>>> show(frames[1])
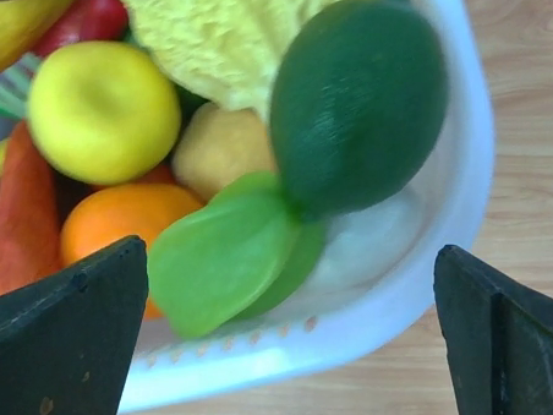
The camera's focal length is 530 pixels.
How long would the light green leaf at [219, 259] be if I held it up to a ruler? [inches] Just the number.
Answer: 2.7
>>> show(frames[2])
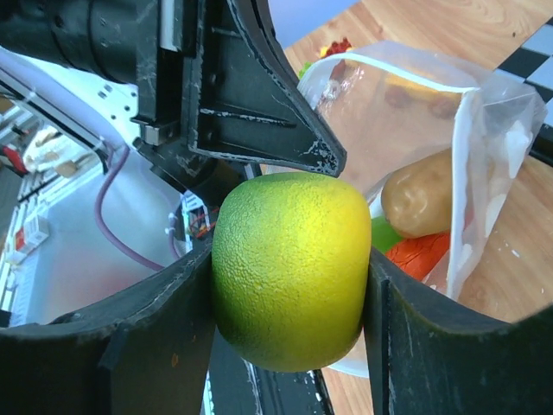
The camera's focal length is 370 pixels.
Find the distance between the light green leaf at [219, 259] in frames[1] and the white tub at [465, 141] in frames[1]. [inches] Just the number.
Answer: 4.2
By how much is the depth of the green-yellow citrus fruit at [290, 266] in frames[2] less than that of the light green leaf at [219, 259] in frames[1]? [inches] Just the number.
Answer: 4.1
